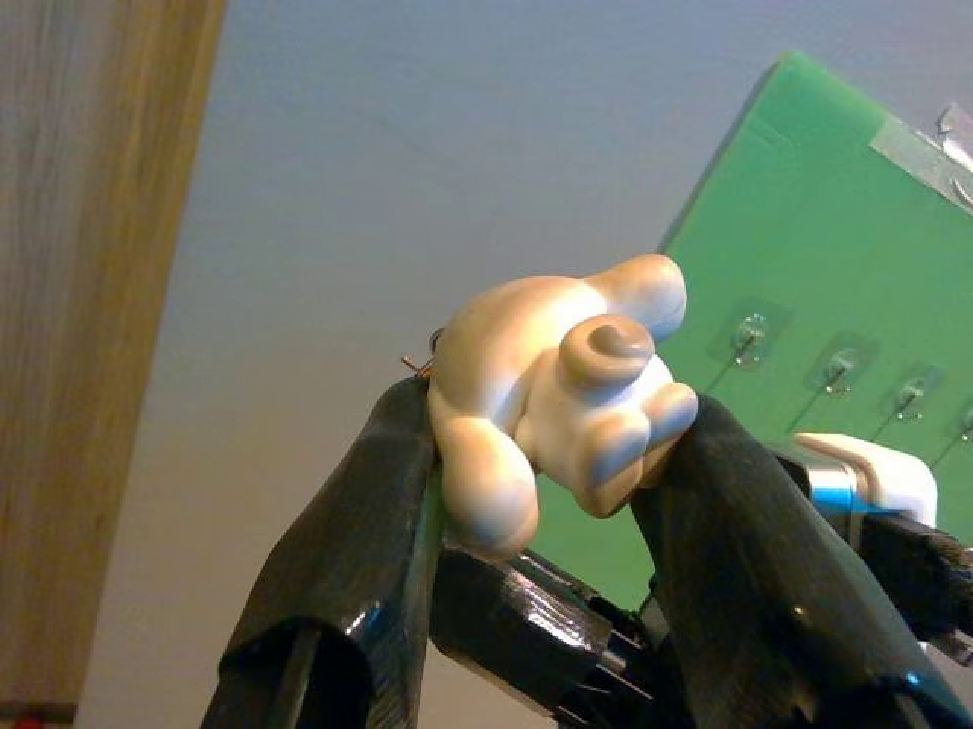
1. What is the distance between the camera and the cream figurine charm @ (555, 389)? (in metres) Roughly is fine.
roughly 0.08 m
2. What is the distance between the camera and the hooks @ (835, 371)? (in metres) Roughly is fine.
roughly 0.47 m
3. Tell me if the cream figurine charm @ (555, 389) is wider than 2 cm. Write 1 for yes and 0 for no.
1
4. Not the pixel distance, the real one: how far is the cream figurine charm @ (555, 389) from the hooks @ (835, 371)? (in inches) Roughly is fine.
roughly 18 in
